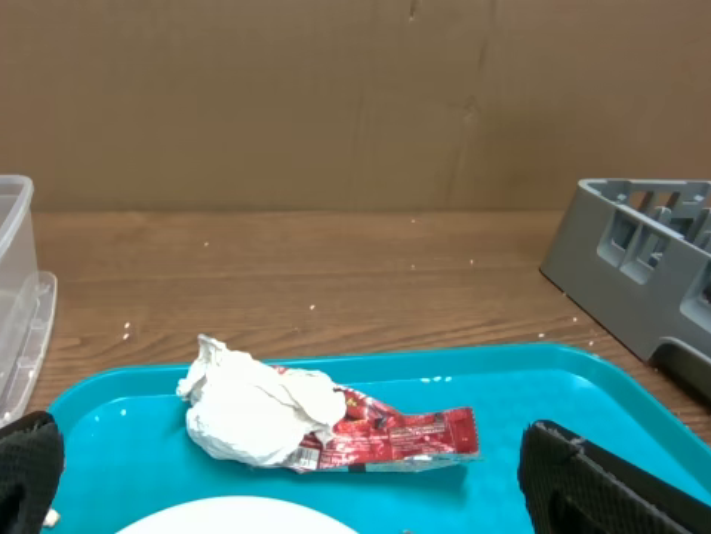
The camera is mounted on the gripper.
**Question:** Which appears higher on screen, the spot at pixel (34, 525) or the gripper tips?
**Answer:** the gripper tips

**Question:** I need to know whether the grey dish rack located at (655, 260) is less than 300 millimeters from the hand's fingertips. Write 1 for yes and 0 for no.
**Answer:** 0

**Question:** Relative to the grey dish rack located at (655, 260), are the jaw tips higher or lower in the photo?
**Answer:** lower

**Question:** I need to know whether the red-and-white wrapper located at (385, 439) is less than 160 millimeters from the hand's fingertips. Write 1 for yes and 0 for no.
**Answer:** 0

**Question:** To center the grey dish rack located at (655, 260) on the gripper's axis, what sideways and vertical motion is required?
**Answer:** right: 310 millimeters and down: 101 millimeters

